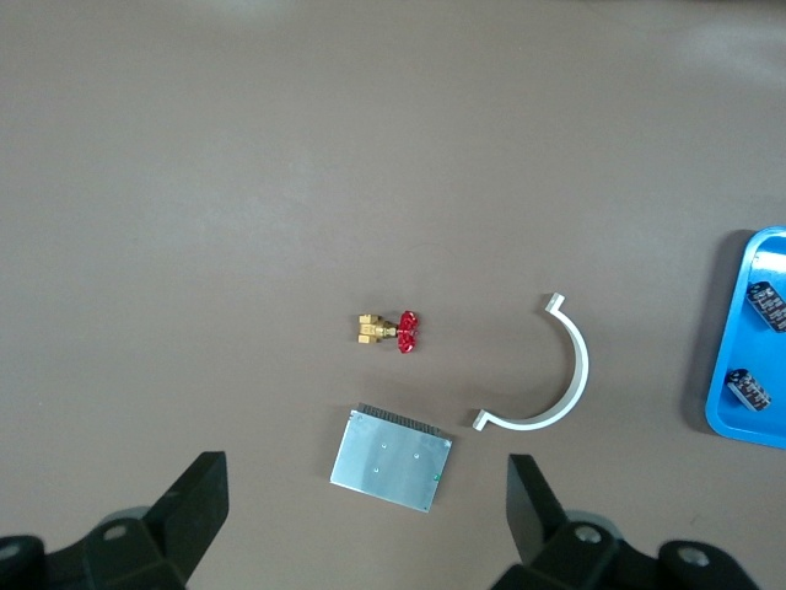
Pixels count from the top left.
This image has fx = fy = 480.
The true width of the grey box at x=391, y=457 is 12.9 centimeters.
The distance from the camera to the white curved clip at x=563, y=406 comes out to 59.5 centimeters.
